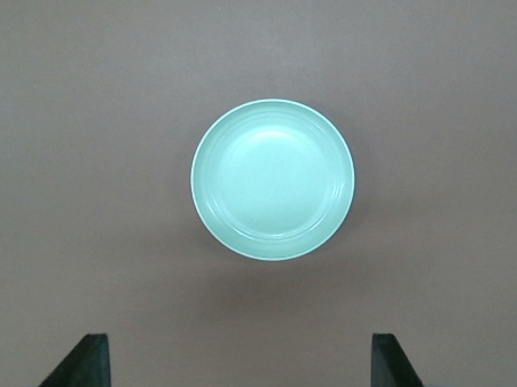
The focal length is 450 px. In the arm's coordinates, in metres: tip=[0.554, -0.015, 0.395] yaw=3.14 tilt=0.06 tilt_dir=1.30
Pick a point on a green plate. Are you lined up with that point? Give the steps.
Green plate: at (272, 165)
Where the gripper would land: (266, 180)
Gap right in the picture ≈ 0.008 m
Gap up in the picture ≈ 0.019 m
Picture right, in the arm's axes = (cos(yaw), sin(yaw)) = (cos(3.14), sin(3.14)) = (-1.000, 0.002)
Picture up, in the arm's axes = (-sin(yaw), cos(yaw)) = (-0.002, -1.000)
Move = gap right × picture right + gap up × picture up = 0.008 × (-1.000, 0.002) + 0.019 × (-0.002, -1.000) = (-0.008, -0.019) m
New position = tip + move = (0.554, -0.015) + (-0.008, -0.019) = (0.546, -0.034) m
Length of the move = √((-0.008)² + (-0.019)²) = 0.021 m
Lined up (within 0.02 m)? 0.021 ≥ 0.02, so no
